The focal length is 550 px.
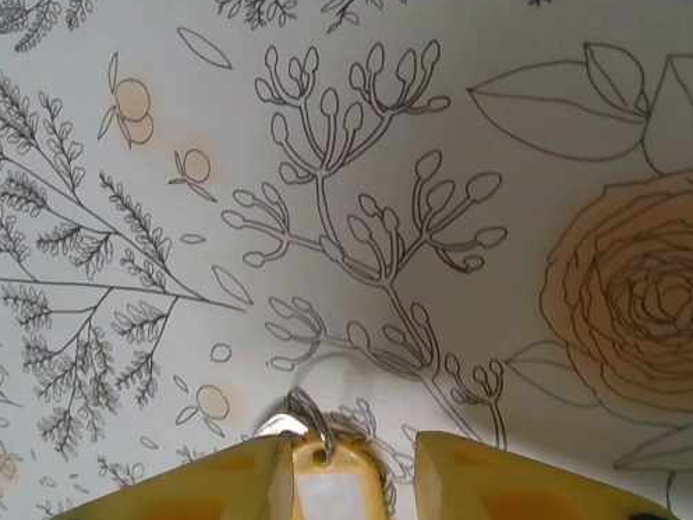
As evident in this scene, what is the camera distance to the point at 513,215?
8.8cm

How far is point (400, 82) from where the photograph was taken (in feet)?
0.293

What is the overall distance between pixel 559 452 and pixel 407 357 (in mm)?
31

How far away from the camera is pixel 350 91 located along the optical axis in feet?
0.306

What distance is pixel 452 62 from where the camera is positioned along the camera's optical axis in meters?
0.085

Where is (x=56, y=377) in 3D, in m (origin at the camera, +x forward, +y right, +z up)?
(0.150, -0.080, -0.032)

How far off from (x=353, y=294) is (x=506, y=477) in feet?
0.142

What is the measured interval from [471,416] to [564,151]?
50 millimetres

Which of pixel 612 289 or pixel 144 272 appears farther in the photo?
pixel 144 272

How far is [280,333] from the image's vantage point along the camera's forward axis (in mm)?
114

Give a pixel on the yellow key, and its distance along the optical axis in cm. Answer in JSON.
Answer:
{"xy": [335, 513], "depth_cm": 12.1}

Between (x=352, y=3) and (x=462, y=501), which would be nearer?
(x=462, y=501)

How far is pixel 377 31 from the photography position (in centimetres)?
8.9

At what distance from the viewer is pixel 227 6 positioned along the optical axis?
0.323ft

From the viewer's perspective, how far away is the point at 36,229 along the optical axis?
0.449 ft

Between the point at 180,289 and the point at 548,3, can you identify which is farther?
the point at 180,289

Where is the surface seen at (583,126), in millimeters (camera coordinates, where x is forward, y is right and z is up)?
(80, 35, 20)
